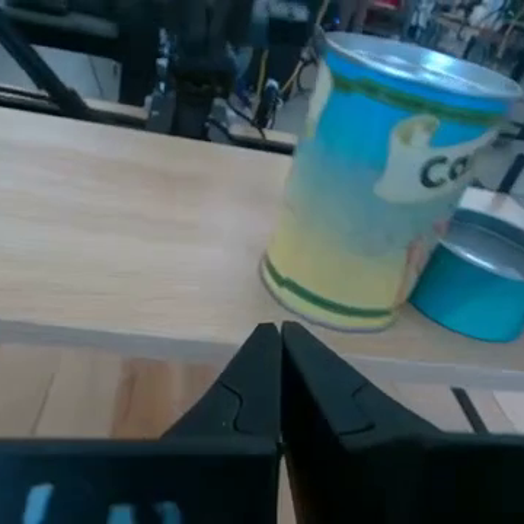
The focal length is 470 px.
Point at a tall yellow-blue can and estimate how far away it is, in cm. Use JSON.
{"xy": [408, 104], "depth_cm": 15.0}
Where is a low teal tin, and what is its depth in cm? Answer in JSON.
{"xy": [495, 271], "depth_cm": 18.8}
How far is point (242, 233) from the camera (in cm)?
24.0
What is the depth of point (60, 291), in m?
0.181
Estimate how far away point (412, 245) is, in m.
0.173
